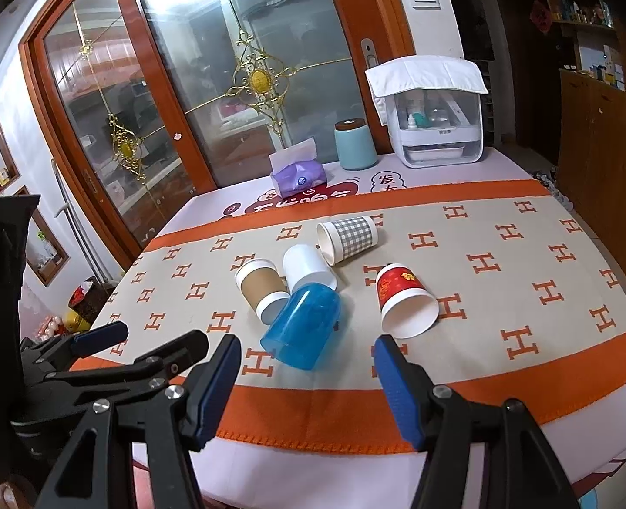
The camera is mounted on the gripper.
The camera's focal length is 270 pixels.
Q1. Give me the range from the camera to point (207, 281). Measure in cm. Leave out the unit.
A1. 51.2

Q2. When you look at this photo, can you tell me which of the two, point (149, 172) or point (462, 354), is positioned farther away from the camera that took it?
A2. point (149, 172)

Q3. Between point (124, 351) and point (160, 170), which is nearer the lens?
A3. point (124, 351)

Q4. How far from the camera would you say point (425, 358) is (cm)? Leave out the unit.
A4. 28.0

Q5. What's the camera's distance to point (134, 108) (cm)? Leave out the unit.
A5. 85.1

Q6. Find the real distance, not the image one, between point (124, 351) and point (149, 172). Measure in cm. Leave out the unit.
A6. 90.4

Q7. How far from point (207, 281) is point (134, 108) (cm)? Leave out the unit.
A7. 96.8

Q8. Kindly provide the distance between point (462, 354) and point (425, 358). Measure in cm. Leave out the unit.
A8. 4.7

